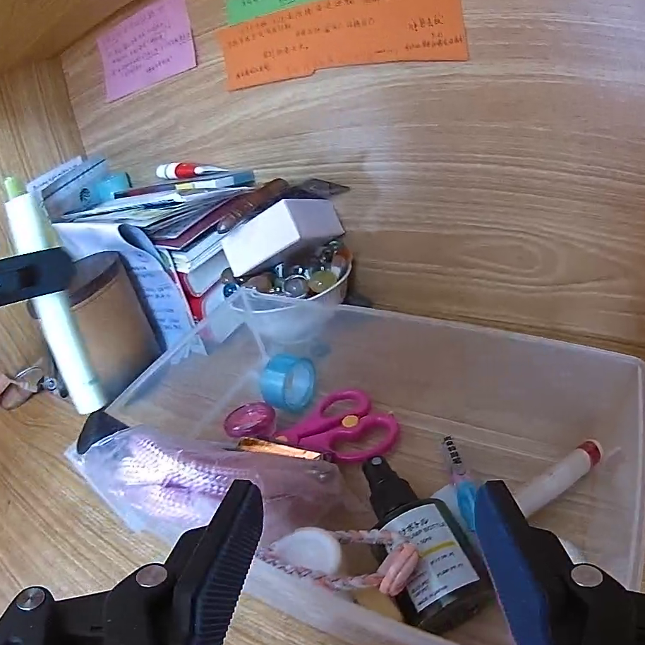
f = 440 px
farther from camera: the tape roll at pixel 286,377 or the dark bottle?
=> the tape roll
Looking at the picture, what's the actual width of the tape roll at pixel 286,377, in centimetres?
=> 3.8 cm
